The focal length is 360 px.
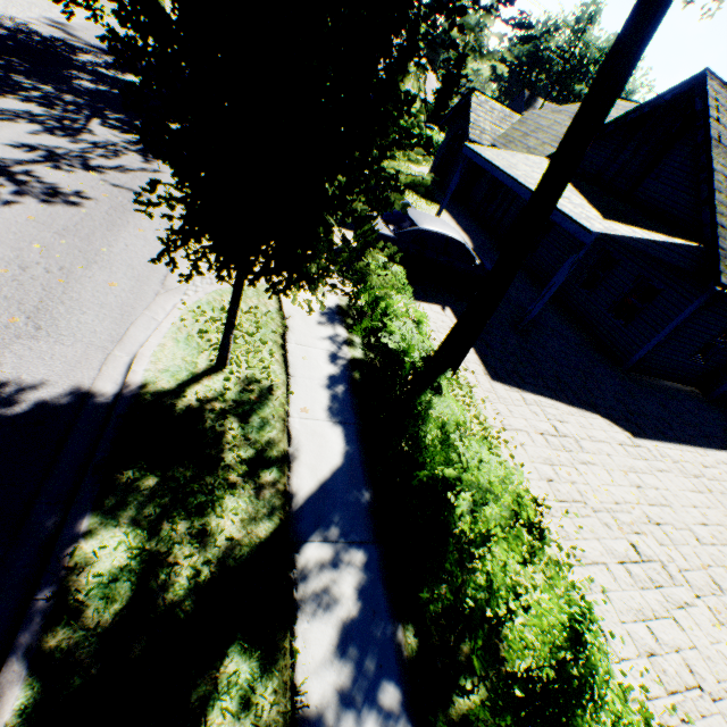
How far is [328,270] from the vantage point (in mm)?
3541

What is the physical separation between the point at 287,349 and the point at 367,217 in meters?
4.34

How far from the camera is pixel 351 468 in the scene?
198 inches

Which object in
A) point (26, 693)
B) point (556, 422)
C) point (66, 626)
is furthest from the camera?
point (556, 422)

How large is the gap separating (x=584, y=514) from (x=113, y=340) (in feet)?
26.4

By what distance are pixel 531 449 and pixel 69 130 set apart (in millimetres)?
13760

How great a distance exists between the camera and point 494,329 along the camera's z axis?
1059 centimetres

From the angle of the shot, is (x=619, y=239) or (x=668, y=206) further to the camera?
(x=668, y=206)

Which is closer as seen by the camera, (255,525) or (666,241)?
(255,525)

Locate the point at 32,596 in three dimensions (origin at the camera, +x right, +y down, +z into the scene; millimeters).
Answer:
(-2761, 1947, 3031)

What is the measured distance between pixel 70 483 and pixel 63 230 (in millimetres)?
5177

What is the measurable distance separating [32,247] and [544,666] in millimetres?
8884

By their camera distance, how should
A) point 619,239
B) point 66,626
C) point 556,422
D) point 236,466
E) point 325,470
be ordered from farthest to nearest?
1. point 619,239
2. point 556,422
3. point 325,470
4. point 236,466
5. point 66,626

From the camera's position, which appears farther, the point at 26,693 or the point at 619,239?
the point at 619,239

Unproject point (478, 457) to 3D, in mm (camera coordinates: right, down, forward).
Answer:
(1310, 1064, 4129)

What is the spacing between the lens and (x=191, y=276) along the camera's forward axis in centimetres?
303

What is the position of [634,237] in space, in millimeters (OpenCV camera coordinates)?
(7005, -3245, 9398)

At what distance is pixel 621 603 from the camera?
17.1 ft

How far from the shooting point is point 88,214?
7.17 meters

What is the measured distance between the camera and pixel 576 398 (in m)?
9.38

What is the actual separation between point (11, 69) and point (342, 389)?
587 inches

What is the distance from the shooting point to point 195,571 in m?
3.48

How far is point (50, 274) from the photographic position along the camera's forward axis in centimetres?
566
